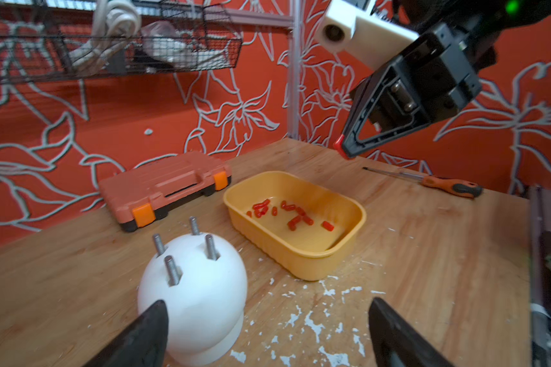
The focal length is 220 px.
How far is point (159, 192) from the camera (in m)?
0.45
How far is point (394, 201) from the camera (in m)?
0.49
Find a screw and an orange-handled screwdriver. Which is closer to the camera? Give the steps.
Screw: at (171, 267), depth: about 19.4 cm
Orange-handled screwdriver: at (456, 187), depth: about 48.9 cm
Comparison: 19.4 < 48.9
Closer: screw
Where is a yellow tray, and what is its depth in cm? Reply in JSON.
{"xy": [312, 258], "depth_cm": 28.4}
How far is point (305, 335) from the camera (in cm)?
25.9
